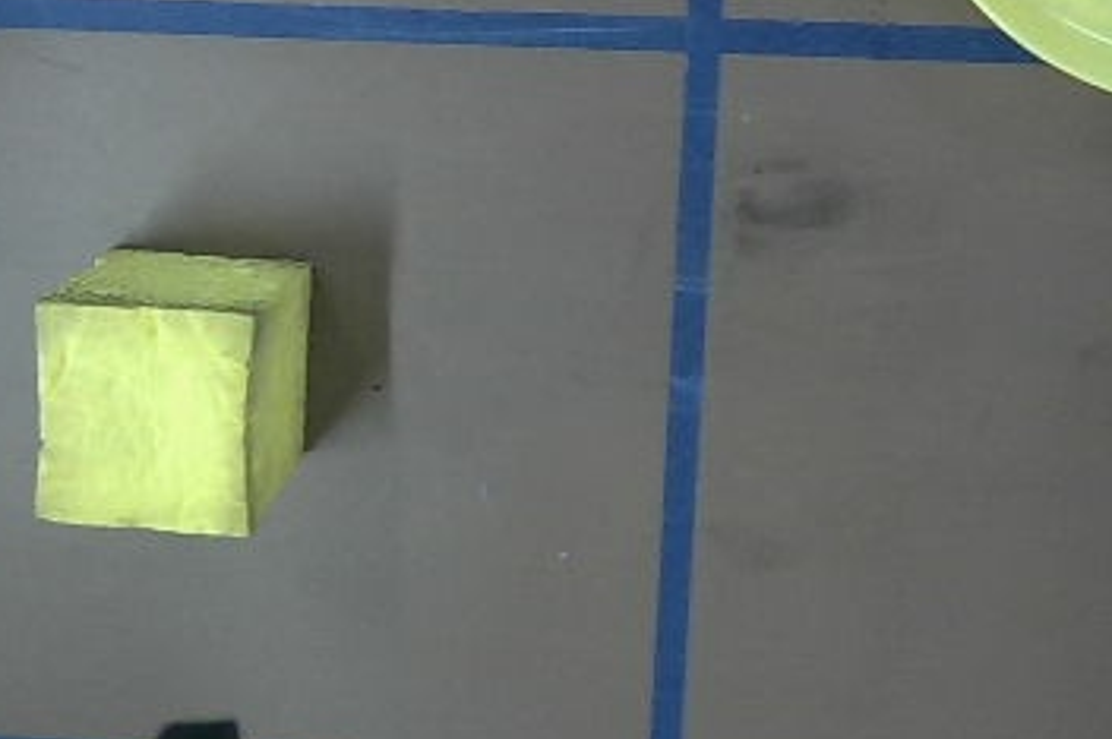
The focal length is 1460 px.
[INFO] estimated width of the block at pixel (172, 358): 7.7 centimetres
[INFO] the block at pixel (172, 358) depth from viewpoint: 37.5 centimetres
